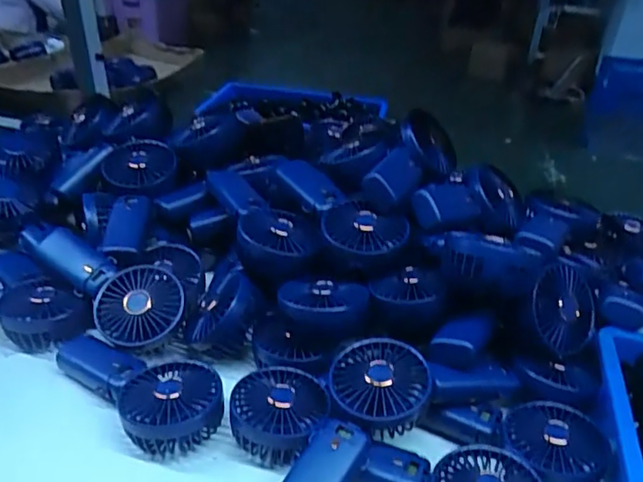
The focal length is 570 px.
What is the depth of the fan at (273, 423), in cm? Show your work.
Edges: (279, 366), (279, 467)
Real span ≈ 9.0 cm
Span in pixels = 467 − 366 = 101 px
Depth = focal length × real span / span in pixels = 570 × 9.0 / 101 = 50.8 cm
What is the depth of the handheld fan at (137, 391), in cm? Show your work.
Edges: (56, 362), (224, 407)
Real span ≈ 15.9 cm
Span in pixels = √((224 − 56)² + (407 − 362)²) = 174 px
Depth = focal length × real span / span in pixels = 570 × 15.9 / 174 = 52.1 cm
